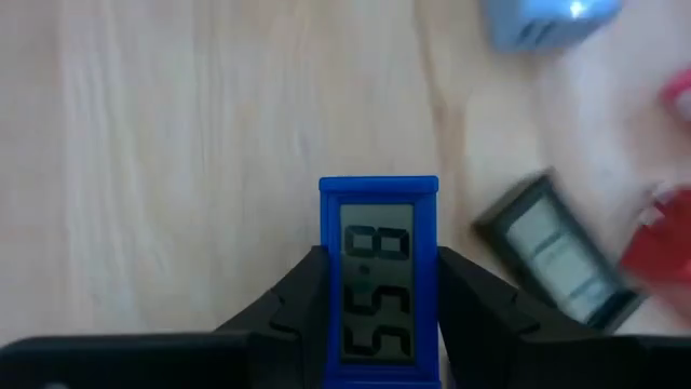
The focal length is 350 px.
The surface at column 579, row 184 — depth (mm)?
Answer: Approx. 166mm
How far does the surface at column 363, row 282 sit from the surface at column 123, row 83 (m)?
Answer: Approx. 0.125m
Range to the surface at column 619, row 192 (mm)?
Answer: Approx. 169mm
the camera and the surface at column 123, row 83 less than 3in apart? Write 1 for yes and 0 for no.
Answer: 0
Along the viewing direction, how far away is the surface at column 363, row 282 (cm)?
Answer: Approx. 10.1cm
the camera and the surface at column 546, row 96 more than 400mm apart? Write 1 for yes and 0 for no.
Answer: 0
